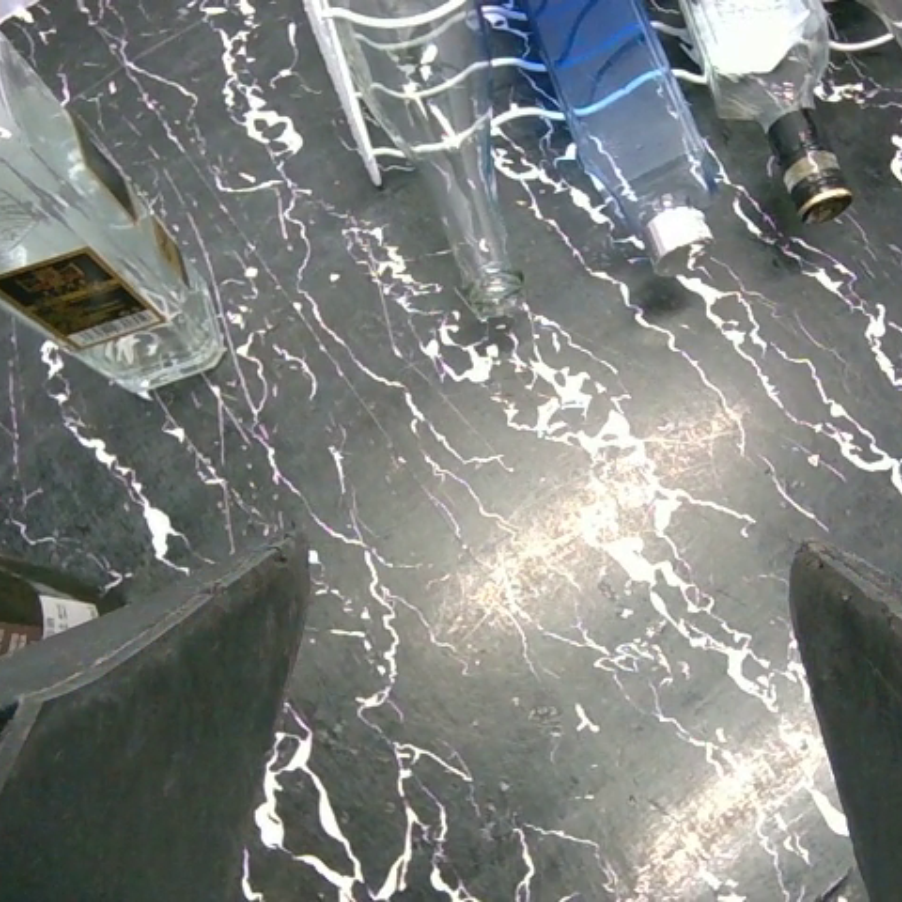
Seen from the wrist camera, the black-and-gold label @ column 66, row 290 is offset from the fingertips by 21 cm left.
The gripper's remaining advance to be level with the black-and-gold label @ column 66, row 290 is 19 cm.
